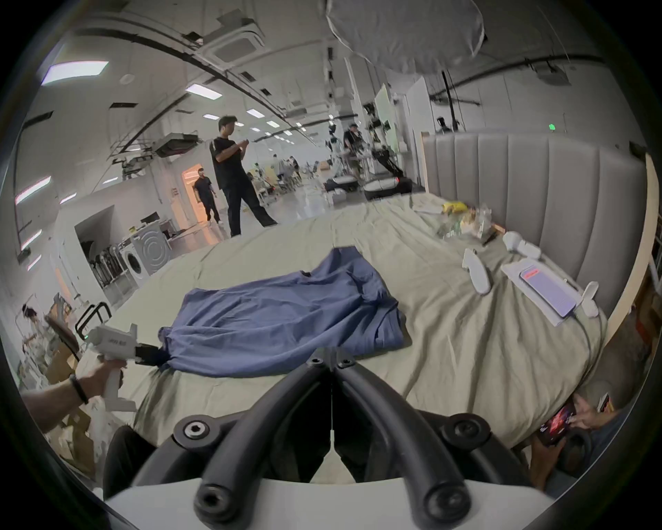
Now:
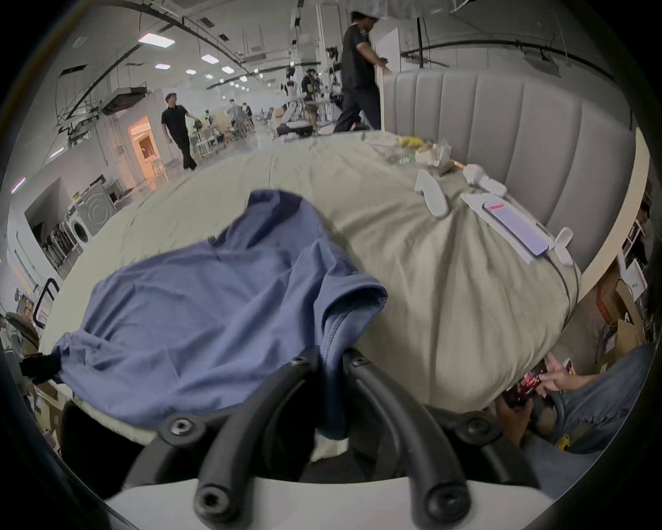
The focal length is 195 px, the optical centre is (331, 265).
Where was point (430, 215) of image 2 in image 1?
[475, 292]
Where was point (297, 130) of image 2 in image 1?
[343, 185]
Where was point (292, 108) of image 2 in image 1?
[337, 164]
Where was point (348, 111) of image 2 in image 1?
[390, 166]
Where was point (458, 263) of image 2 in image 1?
[495, 338]
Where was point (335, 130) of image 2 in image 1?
[380, 187]
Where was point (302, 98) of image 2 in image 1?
[346, 155]
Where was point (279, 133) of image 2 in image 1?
[327, 188]
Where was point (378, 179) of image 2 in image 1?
[430, 257]
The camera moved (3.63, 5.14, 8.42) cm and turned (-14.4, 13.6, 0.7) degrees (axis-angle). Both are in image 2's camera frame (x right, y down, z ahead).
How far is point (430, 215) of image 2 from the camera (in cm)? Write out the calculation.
In image 1: (475, 292)
Lens distortion: too large to triangulate
Depth by eye: about 31.3 cm
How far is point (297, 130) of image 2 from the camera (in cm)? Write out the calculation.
In image 1: (343, 185)
Lens distortion: too large to triangulate
Depth by eye: about 312.6 cm
